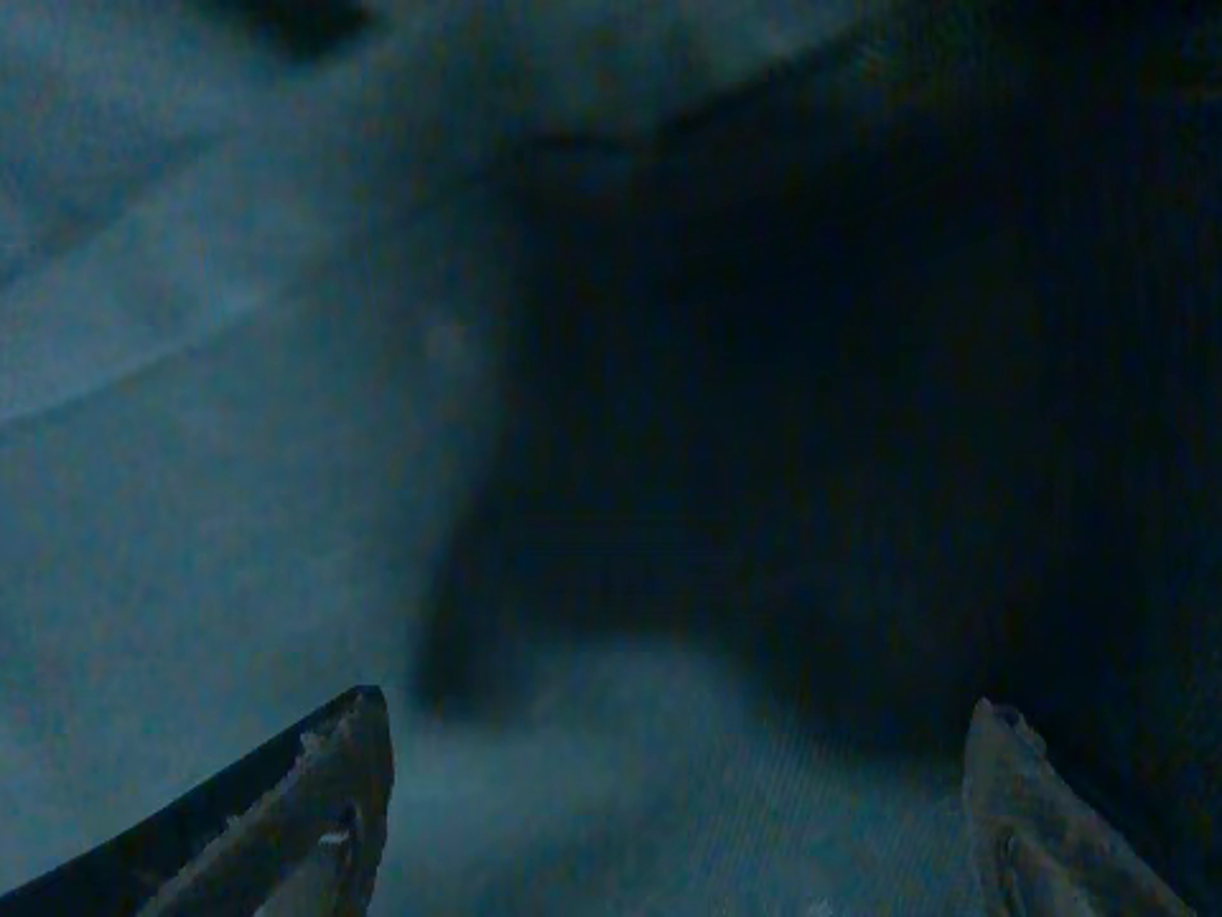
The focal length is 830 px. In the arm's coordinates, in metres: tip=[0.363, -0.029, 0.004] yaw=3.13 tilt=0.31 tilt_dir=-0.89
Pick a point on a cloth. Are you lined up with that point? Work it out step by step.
Cloth: pixel (747, 421)
Where the gripper would land: (702, 697)
Gap right in the picture ≈ 0.006 m
Gap up in the picture ≈ 0.037 m
Picture right, in the arm's axes = (cos(yaw), sin(yaw)) = (cos(3.13), sin(3.13)) = (-1.000, 0.012)
Picture up, in the arm's axes = (-sin(yaw), cos(yaw)) = (-0.012, -1.000)
Move = gap right * picture right + gap up * picture up = 0.006 * (-1.000, 0.012) + 0.037 * (-0.012, -1.000) = (-0.006, -0.037) m
Goal = tip + move = (0.363, -0.029) + (-0.006, -0.037) = (0.357, -0.066) m
Distance to move = sqrt((-0.006)^2 + (-0.037)^2) = 0.037 m
Lined up (within 0.02 m)? 0.037 >= 0.02, so no
